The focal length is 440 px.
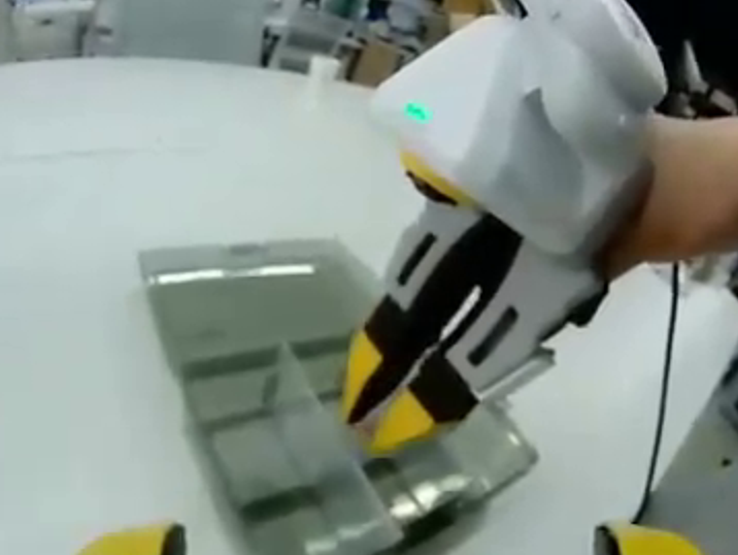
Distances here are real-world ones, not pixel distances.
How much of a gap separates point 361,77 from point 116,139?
4044 millimetres

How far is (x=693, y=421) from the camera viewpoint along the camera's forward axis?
410mm

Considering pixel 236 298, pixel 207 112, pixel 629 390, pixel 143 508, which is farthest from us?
pixel 207 112

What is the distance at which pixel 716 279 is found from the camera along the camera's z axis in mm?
1117

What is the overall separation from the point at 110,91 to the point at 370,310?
2.126 feet

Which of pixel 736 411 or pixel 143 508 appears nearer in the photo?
pixel 143 508

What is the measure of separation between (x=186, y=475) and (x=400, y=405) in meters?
0.12

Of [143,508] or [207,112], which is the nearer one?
[143,508]

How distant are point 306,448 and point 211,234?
22.9 centimetres

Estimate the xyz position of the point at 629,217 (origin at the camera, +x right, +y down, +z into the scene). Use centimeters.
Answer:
(8.9, -2.4, 13.2)

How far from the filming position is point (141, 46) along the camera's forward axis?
39.88 inches

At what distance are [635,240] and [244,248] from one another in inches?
10.29

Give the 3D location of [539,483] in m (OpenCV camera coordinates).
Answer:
(0.119, 0.140, 0.263)

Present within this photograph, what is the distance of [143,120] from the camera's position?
53.9 cm

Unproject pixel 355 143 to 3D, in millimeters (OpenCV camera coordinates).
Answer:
(-23, -226, 714)

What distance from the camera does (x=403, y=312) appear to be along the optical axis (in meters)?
0.19

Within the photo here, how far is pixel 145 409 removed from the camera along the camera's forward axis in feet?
0.70

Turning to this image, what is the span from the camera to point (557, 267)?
0.14 meters

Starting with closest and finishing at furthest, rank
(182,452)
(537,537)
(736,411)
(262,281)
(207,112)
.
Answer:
(182,452), (537,537), (262,281), (207,112), (736,411)

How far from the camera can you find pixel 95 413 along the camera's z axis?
0.20 meters

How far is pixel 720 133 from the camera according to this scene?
0.12 meters

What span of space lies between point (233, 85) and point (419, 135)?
85.0 centimetres

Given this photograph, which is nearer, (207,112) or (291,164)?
(291,164)
